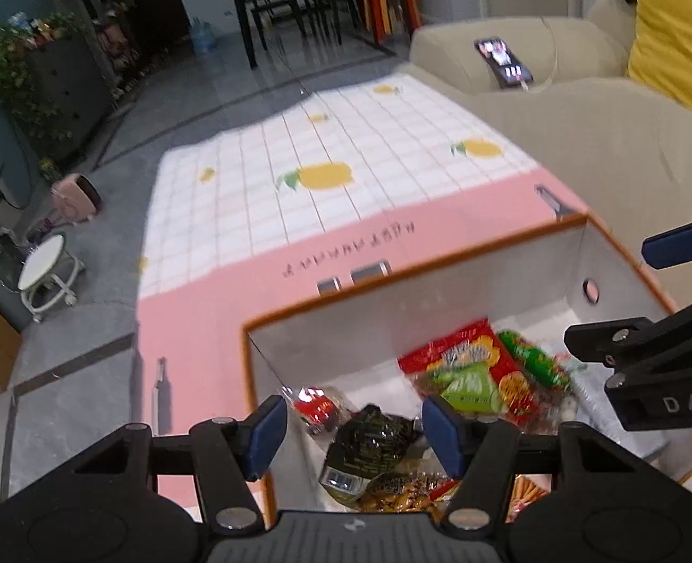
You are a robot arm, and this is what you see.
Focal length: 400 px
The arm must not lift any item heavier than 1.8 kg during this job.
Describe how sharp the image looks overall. Somewhat soft and slightly blurry.
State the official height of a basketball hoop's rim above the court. 10 feet (about 3.05 m)
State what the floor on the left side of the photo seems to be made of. The floor seems to be made of shiny grey tile.
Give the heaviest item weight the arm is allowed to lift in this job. 1.8 kg
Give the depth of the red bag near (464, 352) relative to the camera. Maybe 32.5 cm.
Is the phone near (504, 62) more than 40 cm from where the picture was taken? Yep
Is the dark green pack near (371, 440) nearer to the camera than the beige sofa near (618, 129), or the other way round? The dark green pack is closest.
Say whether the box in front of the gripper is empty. No, there are several packets in the box.
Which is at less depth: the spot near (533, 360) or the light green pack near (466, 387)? The nearer one is the light green pack.
